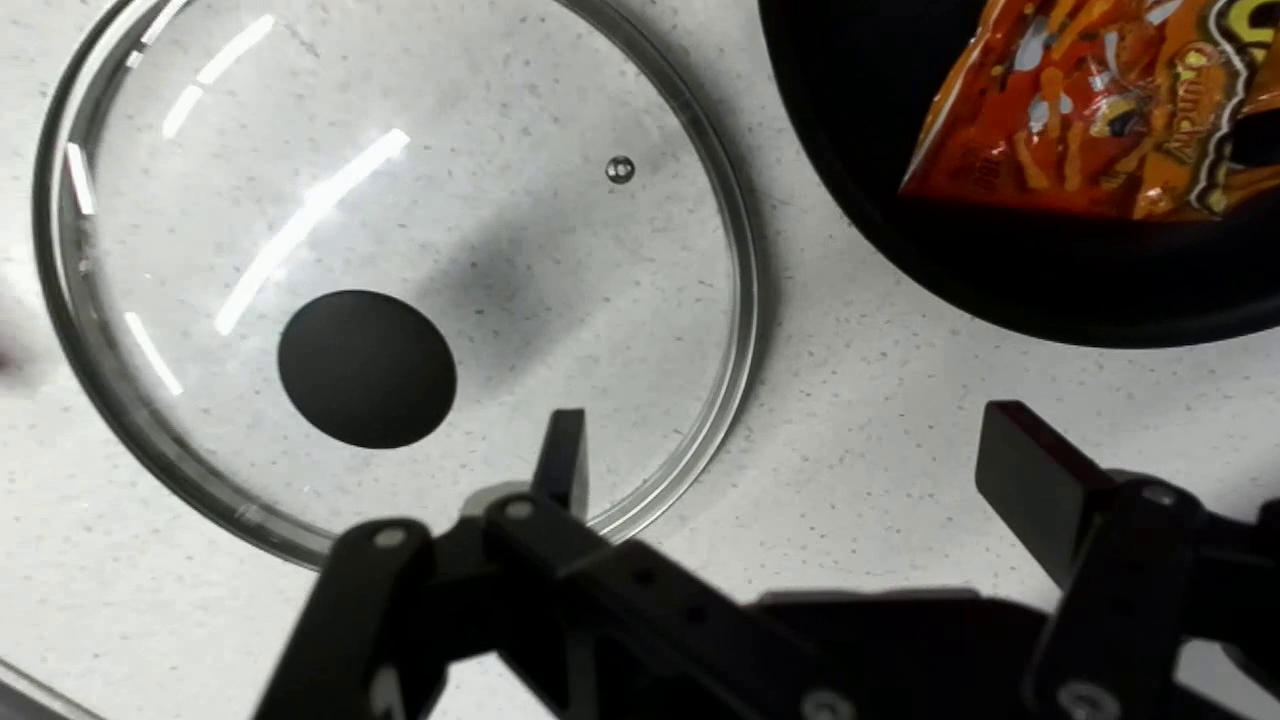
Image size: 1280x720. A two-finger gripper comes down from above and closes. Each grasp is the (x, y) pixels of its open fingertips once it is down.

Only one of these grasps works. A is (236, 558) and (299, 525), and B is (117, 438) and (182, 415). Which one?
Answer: B

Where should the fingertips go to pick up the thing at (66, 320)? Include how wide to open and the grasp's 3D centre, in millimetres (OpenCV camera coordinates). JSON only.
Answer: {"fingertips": [[106, 447], [195, 411]], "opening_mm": 47, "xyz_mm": [-216, 34, 318]}

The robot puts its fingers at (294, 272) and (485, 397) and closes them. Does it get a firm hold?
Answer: Yes

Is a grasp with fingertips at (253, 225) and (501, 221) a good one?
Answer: No

